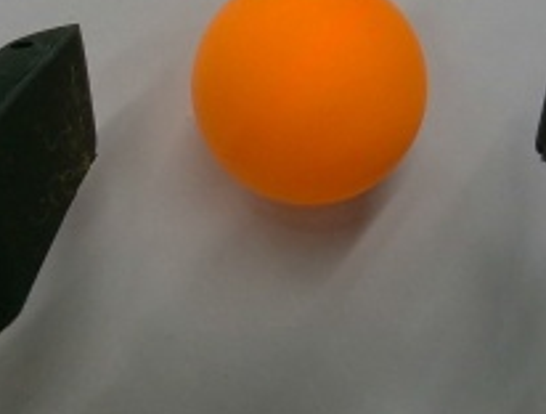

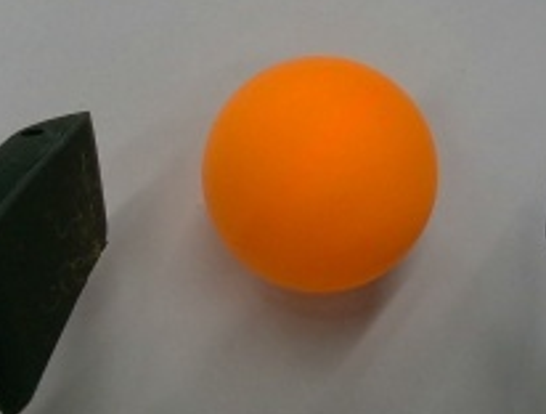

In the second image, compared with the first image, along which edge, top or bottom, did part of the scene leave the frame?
Bottom.
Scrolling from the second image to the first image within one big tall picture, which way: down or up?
Down.
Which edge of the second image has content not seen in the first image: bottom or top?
Top.
